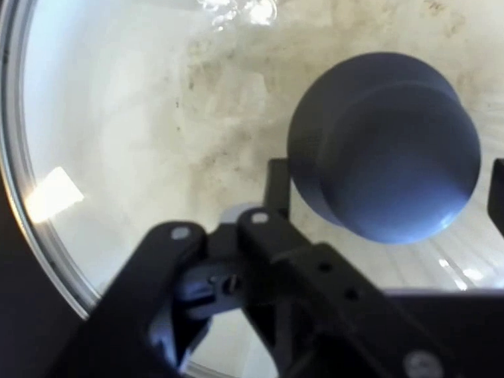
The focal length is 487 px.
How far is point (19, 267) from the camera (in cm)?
26.1
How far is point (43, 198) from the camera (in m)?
0.191
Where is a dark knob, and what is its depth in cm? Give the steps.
Position in the image: (398, 161)
Edge pixels: (298, 105), (475, 188)
Size in the image = √((475 - 298)² + (188 - 105)²) = 195 px
Real size ≈ 6.4 cm
Depth = focal length × real size / size in the image = 487 × 6.4 / 195 = 16.0 cm
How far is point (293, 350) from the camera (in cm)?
10.3
